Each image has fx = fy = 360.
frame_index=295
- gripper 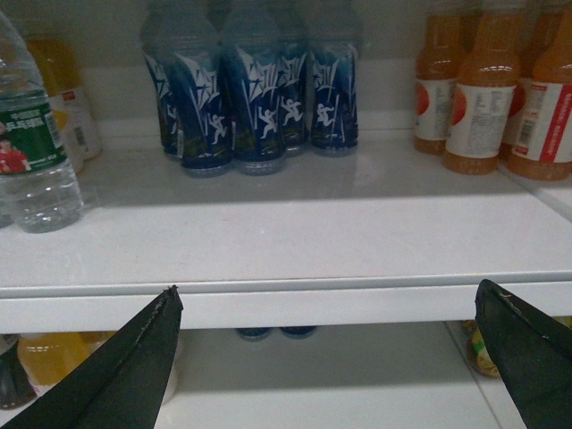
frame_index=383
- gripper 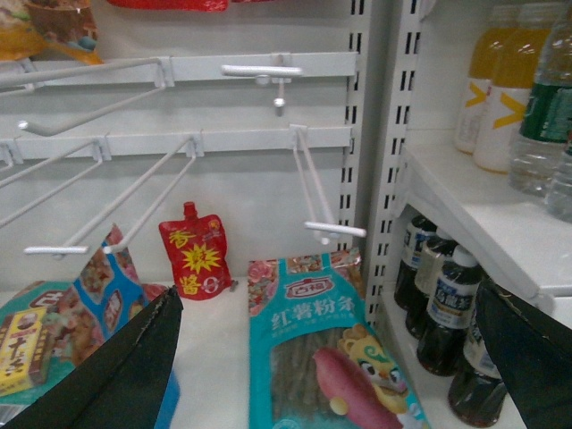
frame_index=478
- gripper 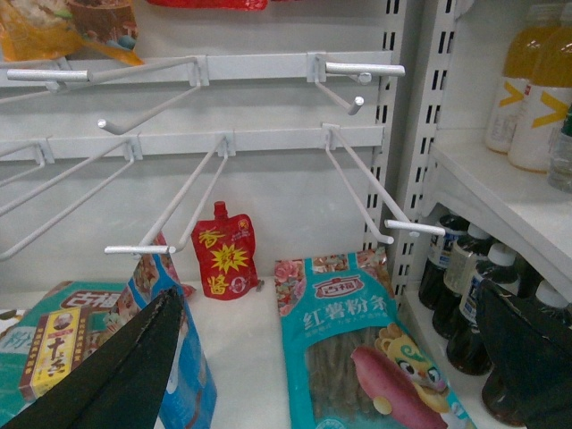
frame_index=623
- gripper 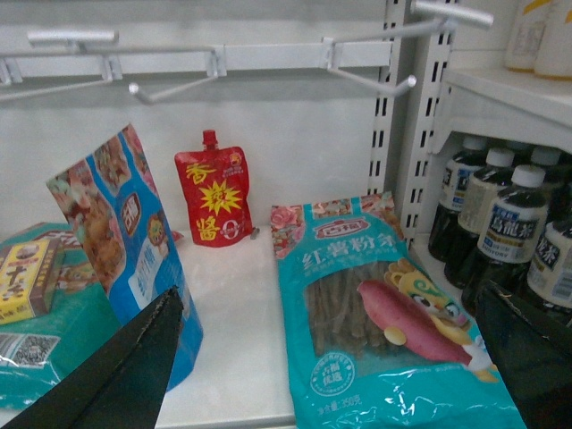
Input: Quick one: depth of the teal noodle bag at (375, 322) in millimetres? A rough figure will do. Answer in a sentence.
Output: The distance from the camera to the teal noodle bag at (375, 322) is 351 mm.
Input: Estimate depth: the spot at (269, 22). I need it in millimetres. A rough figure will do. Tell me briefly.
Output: The scene depth at the spot at (269, 22) is 456 mm.
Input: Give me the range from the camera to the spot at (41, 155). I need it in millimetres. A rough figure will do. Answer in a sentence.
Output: From where the picture was taken, the spot at (41, 155) is about 521 mm away.
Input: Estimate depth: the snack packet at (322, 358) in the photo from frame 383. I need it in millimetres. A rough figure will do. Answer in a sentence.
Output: From the lens, the snack packet at (322, 358) in the photo from frame 383 is about 441 mm away.
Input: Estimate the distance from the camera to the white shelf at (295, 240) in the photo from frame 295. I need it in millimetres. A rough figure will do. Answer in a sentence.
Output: From the lens, the white shelf at (295, 240) in the photo from frame 295 is about 332 mm away.
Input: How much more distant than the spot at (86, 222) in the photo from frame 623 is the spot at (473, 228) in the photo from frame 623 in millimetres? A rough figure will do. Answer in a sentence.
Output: Behind the spot at (86, 222) in the photo from frame 623, at a greater camera distance, sits the spot at (473, 228) in the photo from frame 623, by 253 mm.
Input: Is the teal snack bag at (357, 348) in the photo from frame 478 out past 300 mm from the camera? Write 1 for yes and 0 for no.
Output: 1
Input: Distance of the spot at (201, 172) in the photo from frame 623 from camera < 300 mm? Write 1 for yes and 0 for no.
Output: 0
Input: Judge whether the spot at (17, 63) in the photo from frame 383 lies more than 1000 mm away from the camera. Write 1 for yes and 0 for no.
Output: 0
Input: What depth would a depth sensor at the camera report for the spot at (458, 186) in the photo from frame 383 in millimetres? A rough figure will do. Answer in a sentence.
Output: The distance between the lens and the spot at (458, 186) in the photo from frame 383 is 418 mm.
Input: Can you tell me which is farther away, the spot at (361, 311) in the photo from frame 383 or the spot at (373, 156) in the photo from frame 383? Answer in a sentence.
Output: In terms of distance to the camera, between the spot at (361, 311) in the photo from frame 383 and the spot at (373, 156) in the photo from frame 383 the larger belongs to the spot at (373, 156) in the photo from frame 383.
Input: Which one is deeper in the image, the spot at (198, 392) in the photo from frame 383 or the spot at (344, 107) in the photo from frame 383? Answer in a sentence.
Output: Between the spot at (198, 392) in the photo from frame 383 and the spot at (344, 107) in the photo from frame 383, the one that lies farther from the camera is the spot at (344, 107) in the photo from frame 383.
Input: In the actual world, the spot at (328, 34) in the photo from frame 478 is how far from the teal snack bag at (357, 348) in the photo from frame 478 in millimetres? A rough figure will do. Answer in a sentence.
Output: Taking depth into account, the spot at (328, 34) in the photo from frame 478 and the teal snack bag at (357, 348) in the photo from frame 478 are 406 mm apart.
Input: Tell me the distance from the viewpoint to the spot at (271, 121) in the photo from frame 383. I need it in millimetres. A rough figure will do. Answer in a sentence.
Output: Along the camera's viewing axis, the spot at (271, 121) in the photo from frame 383 is 524 mm out.
